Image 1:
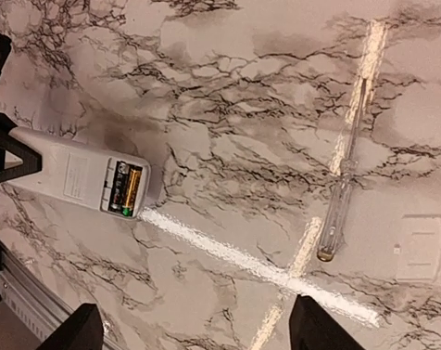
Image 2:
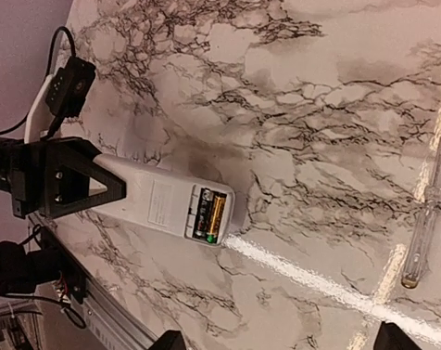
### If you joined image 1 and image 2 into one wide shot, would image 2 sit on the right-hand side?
No.

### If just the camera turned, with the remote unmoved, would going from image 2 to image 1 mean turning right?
Yes.

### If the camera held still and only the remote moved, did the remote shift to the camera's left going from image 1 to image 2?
No.

